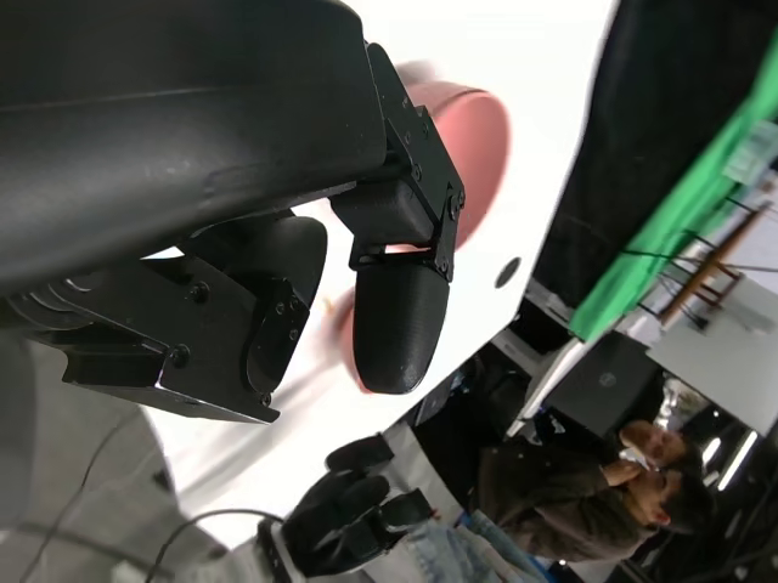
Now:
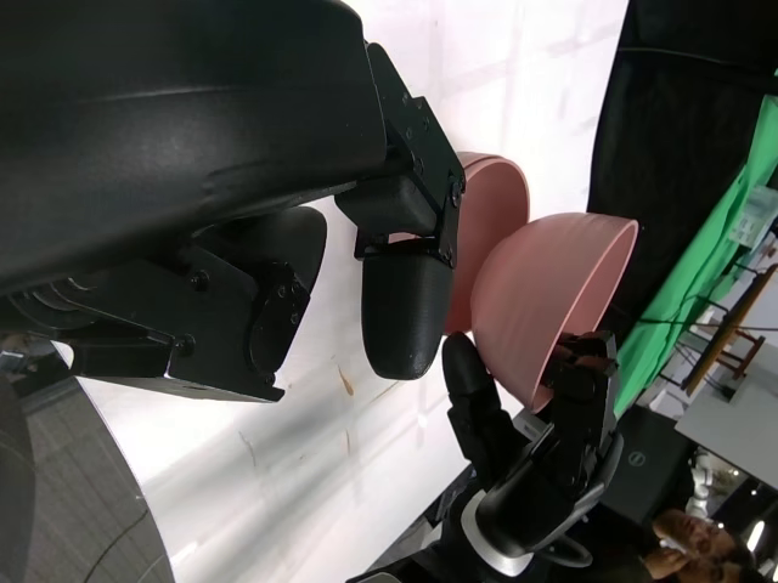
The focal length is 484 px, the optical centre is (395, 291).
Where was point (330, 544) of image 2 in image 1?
[309, 443]
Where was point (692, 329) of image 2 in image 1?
[677, 262]
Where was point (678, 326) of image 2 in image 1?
[662, 259]
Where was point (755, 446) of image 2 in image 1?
[718, 374]
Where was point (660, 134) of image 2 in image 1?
[669, 59]
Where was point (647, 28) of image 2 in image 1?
out of view
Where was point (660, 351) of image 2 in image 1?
[641, 282]
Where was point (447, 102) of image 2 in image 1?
[432, 27]
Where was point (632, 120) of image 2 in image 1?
[642, 42]
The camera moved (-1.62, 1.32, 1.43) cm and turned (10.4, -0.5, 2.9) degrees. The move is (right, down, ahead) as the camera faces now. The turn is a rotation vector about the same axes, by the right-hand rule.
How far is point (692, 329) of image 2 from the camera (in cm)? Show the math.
Match in image 1: (677, 262)
Lens distortion: small
Without the rotation = (677, 262) rotated by (-10.4, 0.5, -2.9) degrees = (684, 336)
Disparity in x = 684 - 692 = -8 px, too small to triangulate
Depth by eye ≈ 138.6 cm
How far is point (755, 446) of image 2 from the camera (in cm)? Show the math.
Match in image 1: (718, 374)
Lens distortion: small
Without the rotation = (718, 374) rotated by (-10.4, 0.5, -2.9) degrees = (746, 451)
Disparity in x = 746 - 755 = -9 px, too small to triangulate
Depth by eye ≈ 128.9 cm
